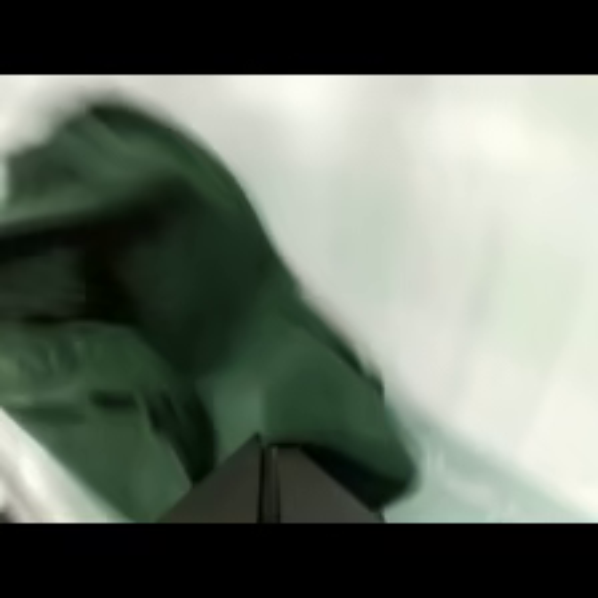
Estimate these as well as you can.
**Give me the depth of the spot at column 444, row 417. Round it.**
27 cm.

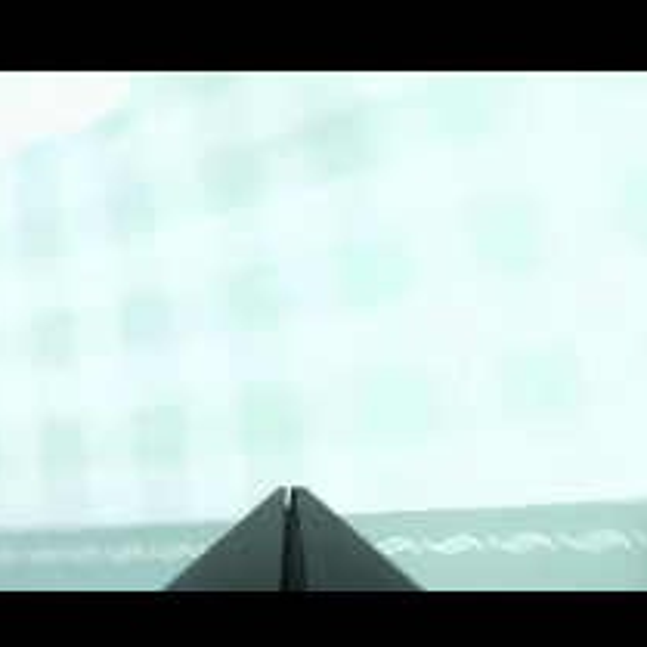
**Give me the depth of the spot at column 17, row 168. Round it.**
55 cm.

